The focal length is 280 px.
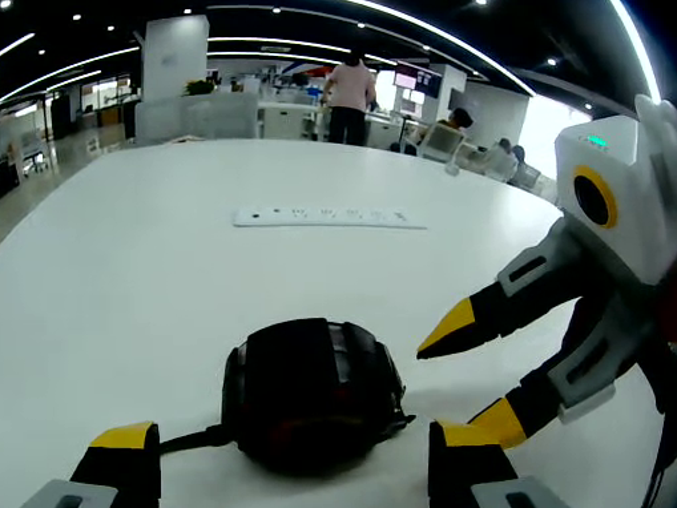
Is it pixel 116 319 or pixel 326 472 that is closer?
pixel 326 472

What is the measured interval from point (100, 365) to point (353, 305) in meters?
0.228

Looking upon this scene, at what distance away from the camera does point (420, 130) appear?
3.272 m

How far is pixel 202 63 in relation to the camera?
11.272 feet

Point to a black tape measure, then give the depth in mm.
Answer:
(313, 391), 93 mm

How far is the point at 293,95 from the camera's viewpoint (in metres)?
4.333

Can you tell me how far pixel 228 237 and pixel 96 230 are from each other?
0.204 m

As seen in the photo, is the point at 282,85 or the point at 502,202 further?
the point at 282,85

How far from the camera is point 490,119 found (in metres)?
4.858

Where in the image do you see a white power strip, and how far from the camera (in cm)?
(330,218), 40.8 cm

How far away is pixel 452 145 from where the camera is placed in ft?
9.703

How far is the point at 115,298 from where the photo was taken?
20.2 centimetres

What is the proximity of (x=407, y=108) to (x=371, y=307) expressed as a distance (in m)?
4.612

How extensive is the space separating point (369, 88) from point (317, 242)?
3169mm

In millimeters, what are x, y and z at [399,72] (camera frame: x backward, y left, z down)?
(-3716, -1034, -2886)

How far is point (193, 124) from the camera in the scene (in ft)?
2.718

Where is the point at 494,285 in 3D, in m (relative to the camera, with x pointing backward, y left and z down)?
(-0.165, -0.103, 0.017)

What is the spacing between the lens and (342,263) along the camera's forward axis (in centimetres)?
31.6

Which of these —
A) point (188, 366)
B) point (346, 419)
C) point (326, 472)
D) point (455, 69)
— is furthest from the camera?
point (455, 69)
